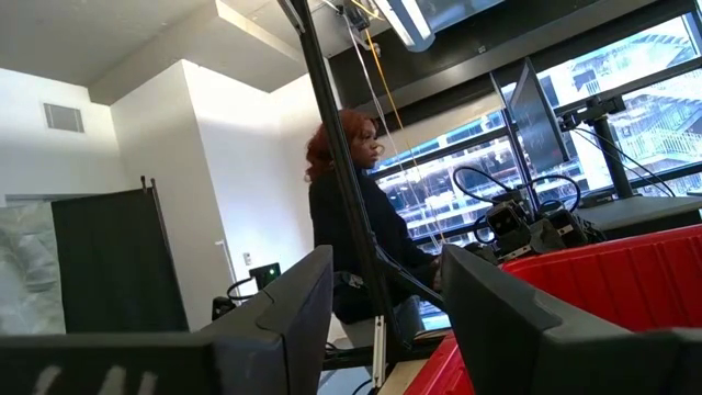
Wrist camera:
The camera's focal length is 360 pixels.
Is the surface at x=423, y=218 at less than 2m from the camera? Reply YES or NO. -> NO
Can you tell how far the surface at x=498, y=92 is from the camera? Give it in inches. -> 135.3in
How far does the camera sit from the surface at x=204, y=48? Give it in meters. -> 2.843m
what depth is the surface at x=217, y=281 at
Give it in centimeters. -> 276.6cm
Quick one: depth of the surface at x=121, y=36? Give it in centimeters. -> 266.6cm
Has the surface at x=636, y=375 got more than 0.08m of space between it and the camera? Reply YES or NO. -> NO
